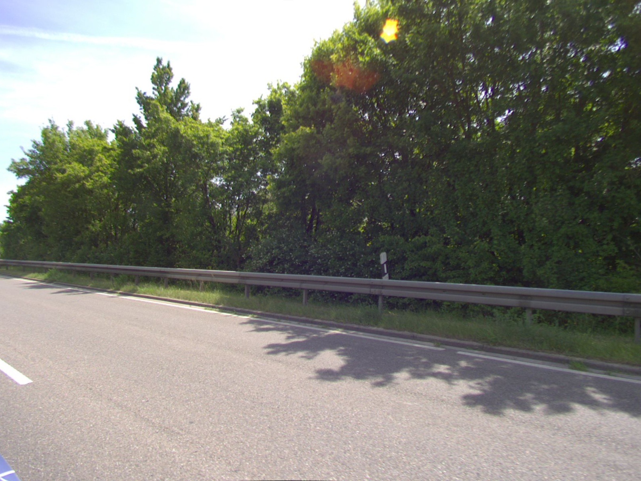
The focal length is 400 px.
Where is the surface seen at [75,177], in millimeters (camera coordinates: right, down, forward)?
(-13776, -3457, 21556)

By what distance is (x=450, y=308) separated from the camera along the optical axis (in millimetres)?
9399

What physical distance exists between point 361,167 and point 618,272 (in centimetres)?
611

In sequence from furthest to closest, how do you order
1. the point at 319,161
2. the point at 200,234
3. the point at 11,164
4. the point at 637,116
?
the point at 11,164, the point at 200,234, the point at 319,161, the point at 637,116

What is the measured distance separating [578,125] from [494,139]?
1531mm

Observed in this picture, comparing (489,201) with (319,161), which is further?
(319,161)

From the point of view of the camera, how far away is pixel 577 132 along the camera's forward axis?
26.9 ft

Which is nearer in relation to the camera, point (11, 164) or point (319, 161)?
point (319, 161)

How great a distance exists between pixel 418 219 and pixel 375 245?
140 cm

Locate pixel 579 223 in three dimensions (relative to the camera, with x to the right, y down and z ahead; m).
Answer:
(5.26, -0.33, 8.57)

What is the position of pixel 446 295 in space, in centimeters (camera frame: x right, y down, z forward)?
(224, 96, 732)

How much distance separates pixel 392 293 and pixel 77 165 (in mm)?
21968

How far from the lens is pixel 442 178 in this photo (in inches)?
393

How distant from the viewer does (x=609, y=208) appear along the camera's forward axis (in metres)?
8.41

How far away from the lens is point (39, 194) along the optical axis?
24.6 meters

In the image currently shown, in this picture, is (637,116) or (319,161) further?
(319,161)

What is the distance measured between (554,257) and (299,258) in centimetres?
650

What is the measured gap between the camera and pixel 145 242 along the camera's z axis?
19.3 m

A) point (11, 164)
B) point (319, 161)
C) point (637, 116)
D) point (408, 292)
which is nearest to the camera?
point (408, 292)

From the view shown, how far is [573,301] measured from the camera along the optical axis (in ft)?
20.5

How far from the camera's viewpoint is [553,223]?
8.86 metres

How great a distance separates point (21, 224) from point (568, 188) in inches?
1665

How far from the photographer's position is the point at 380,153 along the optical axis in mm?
10980
